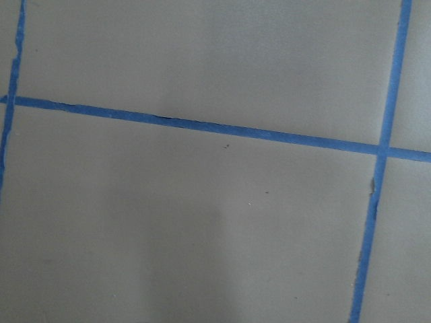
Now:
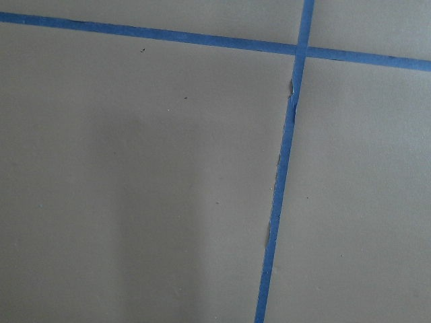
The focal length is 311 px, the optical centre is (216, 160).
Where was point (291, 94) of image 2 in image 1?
[372, 192]
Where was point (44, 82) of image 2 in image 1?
[127, 173]
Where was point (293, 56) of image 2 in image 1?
[375, 156]
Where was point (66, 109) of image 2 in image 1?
[147, 200]
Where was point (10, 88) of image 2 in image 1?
[93, 178]
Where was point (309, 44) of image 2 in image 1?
[390, 145]
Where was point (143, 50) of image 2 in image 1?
[226, 146]
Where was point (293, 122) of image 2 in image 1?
[374, 219]
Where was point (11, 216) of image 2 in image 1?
[85, 304]
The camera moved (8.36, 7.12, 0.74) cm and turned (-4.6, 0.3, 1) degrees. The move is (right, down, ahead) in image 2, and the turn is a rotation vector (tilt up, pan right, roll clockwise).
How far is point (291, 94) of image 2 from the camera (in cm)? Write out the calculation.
Same point in image 1: (372, 192)
Lens distortion: small
Corrected for the turn = (372, 192) rotated by (4.6, -0.3, -1) degrees = (370, 164)
Disparity in x = 370 − 291 = 79 px
Pixels from centre = 370 − 216 = 154 px
Depth = (focal length × move right − pixels from centre × move ahead) / disparity = (311 × 8.36 − 154 × 0.74) / 79 = (2599.96 − 113.96) / 79 = 2486 / 79 = 31.5 cm
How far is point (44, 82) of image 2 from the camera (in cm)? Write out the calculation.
Same point in image 1: (127, 173)
Lens distortion: small
Corrected for the turn = (127, 173) rotated by (4.6, -0.3, -1) degrees = (125, 150)
Disparity in x = 125 − 44 = 81 px
Pixels from centre = 125 − 216 = -91 px
Depth = (focal length × move right − pixels from centre × move ahead) / disparity = (311 × 8.36 − (-91) × 0.74) / 81 = (2599.96 − (-67.34)) / 81 = 2667.3 / 81 = 32.9 cm
